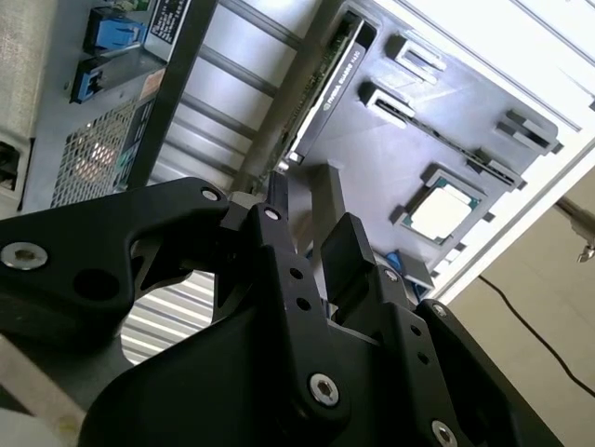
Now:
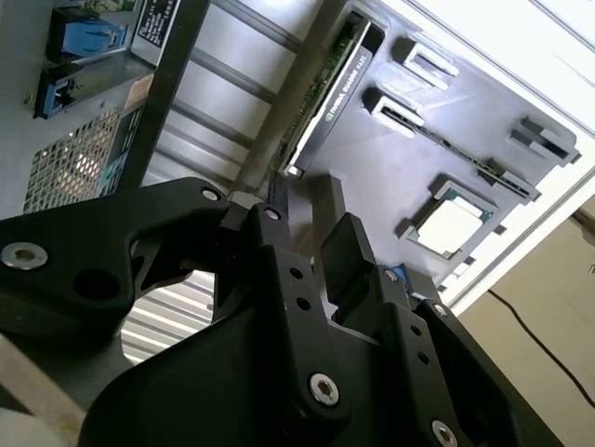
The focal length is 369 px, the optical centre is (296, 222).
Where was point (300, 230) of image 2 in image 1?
[300, 216]
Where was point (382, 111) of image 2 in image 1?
[376, 103]
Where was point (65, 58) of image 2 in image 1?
[98, 51]
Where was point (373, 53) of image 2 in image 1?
[366, 48]
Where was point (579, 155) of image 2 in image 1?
[560, 145]
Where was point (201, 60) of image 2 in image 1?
[208, 57]
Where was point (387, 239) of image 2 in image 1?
[382, 226]
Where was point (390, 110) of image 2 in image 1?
[384, 102]
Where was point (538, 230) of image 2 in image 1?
[525, 217]
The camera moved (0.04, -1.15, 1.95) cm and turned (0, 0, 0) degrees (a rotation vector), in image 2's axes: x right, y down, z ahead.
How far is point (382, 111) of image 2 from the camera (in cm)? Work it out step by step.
In image 1: (376, 103)
Lens distortion: small
With the camera's turn undone = (376, 103) rotated by (0, 0, 0) degrees = (376, 103)
Shift in y = 103 - 111 = -8 px, too small to triangulate
Estimated depth ≈ 24.7 cm
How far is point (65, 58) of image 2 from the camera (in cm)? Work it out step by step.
In image 1: (98, 51)
Lens distortion: small
With the camera's turn undone = (98, 51) rotated by (0, 0, 0) degrees = (98, 51)
Shift in x = 98 - 65 = 33 px
Pixels from centre = 98 - 296 = -198 px
Depth = (focal length * move right - pixels from centre * move ahead) / shift = (369 * 0.04 - (-198) * 1.95) / 33 = (14.76 - (-386.1)) / 33 = 400.86 / 33 = 12.1 cm
